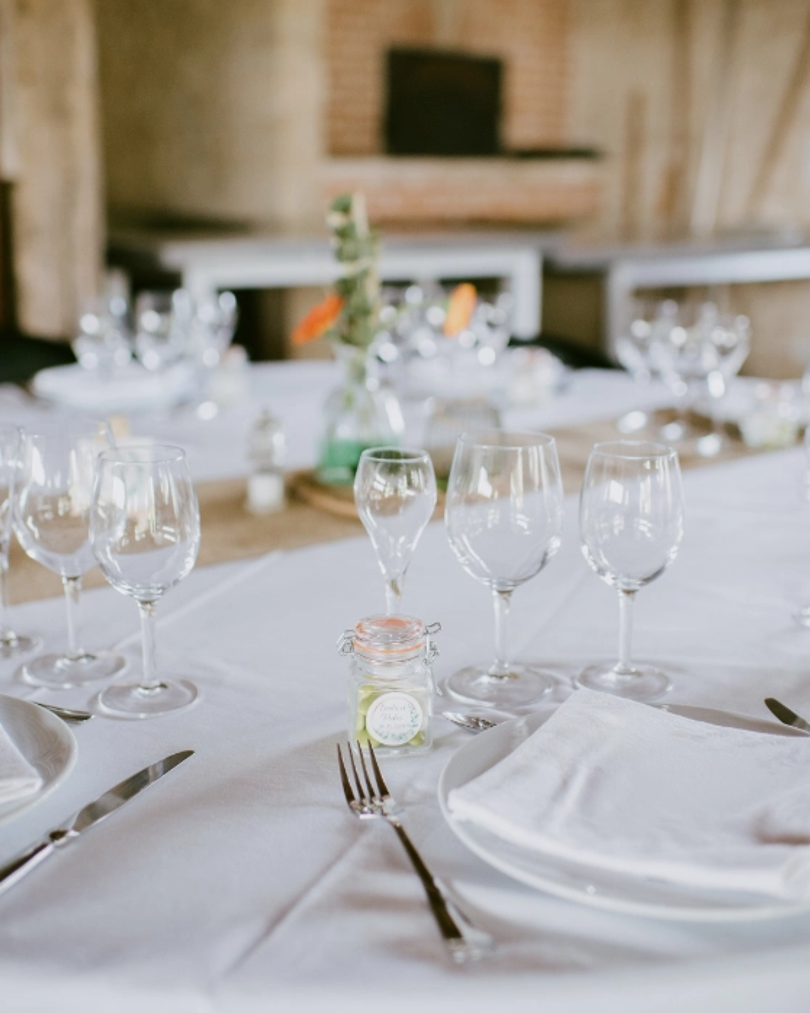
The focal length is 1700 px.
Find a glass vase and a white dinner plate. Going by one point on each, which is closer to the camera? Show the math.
Glass vase: pixel (356, 417), depth ≈ 185.0 cm
White dinner plate: pixel (113, 388), depth ≈ 231.1 cm
Depths: 185.0 < 231.1
Closer: glass vase
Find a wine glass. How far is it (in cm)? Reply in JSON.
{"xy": [502, 544], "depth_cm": 130.3}
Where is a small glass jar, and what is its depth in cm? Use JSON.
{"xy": [391, 684], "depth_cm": 120.5}
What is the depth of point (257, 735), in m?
1.247
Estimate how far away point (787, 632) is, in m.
1.449
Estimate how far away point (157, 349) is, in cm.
237.5
